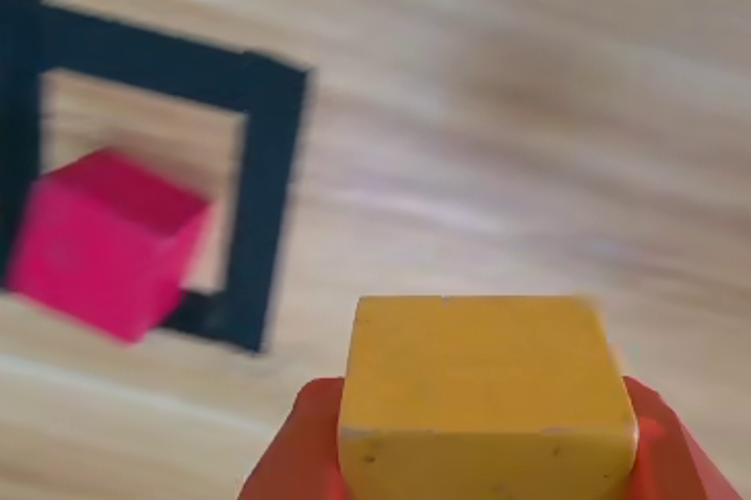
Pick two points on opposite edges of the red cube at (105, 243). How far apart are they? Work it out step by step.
Real size ≈ 5.2 cm
Opposite edges: (74, 316), (139, 167)
Apparent size = √((139 − 74)² + (316 − 167)²) = 163 px
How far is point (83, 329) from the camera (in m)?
0.29
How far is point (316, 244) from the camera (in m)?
0.27
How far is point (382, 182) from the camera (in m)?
0.26
